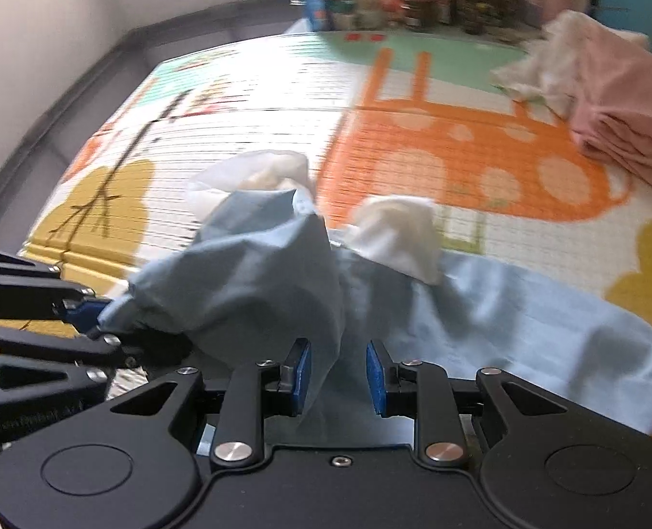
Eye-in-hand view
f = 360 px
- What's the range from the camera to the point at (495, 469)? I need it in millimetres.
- Roughly 50 mm from the viewpoint.
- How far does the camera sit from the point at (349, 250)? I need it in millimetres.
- That's 270 mm.
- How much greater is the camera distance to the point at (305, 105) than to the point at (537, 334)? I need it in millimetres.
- Looks like 242 mm.
